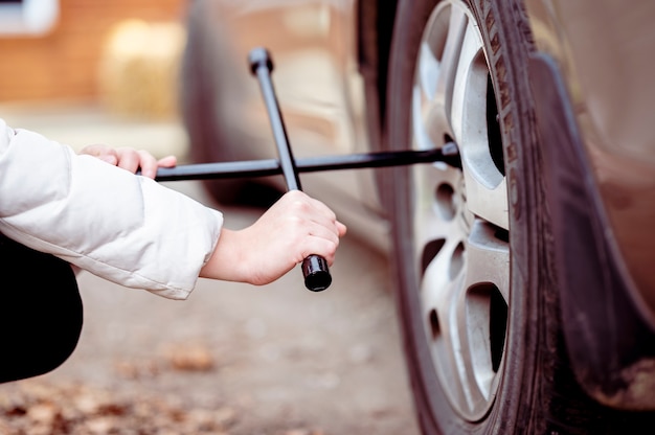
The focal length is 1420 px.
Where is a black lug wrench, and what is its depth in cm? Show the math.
Pixel: (301, 165)
Opposite edges: (161, 167), (460, 165)
Size in pixels = sqrt((460 - 161)^2 + (167 - 165)^2) = 299 px
Actual size: about 29.5 cm
Distance from the camera = focal length * actual size / size in pixels = 1420 * 29.5 / 299 = 140.1 cm
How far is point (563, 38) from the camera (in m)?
1.082
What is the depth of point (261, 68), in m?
1.587
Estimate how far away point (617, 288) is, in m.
1.036
